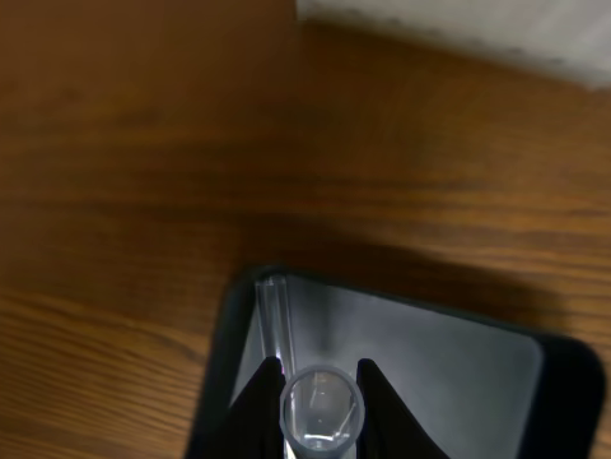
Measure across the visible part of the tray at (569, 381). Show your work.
True size ~ 18.4 cm
Edge pixels: (210, 359), (601, 365)
Size in the image = sqrt((601 - 210)**2 + (365 - 359)**2) = 391 px
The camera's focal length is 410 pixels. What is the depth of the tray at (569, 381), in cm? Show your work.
Depth = focal length * true size / size in the image = 410 * 18.4 / 391 = 19.3 cm
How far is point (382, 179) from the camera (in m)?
0.237
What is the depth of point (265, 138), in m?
0.239
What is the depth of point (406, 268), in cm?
23.5
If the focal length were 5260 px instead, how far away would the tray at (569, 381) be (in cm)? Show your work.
Depth = focal length * true size / size in the image = 5260 * 18.4 / 391 = 247.5 cm
